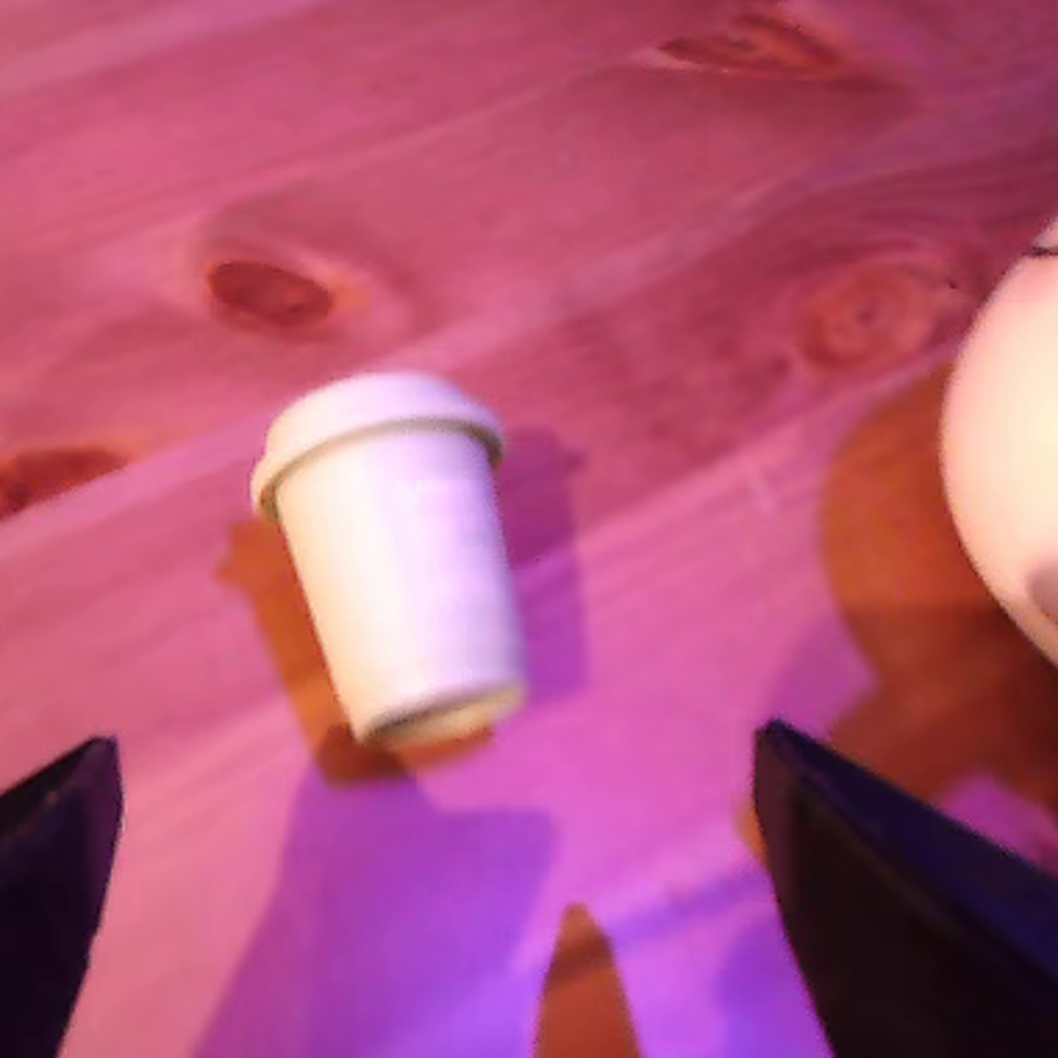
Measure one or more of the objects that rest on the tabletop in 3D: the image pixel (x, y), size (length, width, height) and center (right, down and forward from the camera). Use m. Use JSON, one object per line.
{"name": "white paper cup", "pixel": [379, 487], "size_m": [0.040, 0.031, 0.034], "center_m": [-0.017, 0.006, 0.165]}

